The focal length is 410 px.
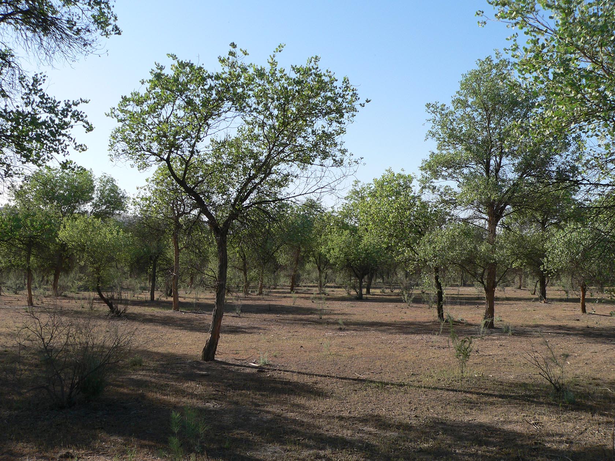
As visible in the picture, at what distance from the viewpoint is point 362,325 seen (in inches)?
766

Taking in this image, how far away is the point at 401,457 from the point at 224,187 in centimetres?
756

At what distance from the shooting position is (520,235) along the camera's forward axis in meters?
18.1

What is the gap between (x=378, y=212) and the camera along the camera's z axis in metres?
20.2

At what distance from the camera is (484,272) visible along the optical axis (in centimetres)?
1675

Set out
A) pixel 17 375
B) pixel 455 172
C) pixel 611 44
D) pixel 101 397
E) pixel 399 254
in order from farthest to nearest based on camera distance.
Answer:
1. pixel 399 254
2. pixel 455 172
3. pixel 17 375
4. pixel 101 397
5. pixel 611 44

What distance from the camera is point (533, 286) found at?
54.5 meters

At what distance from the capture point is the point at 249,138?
34.8 ft

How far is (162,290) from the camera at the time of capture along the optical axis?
40.1m

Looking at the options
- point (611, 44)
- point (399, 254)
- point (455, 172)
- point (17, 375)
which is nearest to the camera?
point (611, 44)

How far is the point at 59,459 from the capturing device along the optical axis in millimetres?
4793

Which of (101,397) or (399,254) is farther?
(399,254)

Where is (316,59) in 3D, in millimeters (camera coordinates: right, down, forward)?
(226, -4145, 9875)

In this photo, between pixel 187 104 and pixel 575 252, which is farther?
pixel 187 104

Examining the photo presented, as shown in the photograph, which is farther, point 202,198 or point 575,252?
point 202,198

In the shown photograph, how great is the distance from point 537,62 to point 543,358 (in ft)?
23.1

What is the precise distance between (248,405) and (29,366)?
5.59m

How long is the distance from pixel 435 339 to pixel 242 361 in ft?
24.8

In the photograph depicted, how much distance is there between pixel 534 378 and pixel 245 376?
6.56m

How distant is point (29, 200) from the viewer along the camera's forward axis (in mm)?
11625

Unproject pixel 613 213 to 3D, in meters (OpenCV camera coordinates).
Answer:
(5.91, -0.33, 7.88)

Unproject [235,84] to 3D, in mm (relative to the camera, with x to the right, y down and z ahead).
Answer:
(-1735, -3528, 9836)

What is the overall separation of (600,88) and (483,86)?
10988 mm
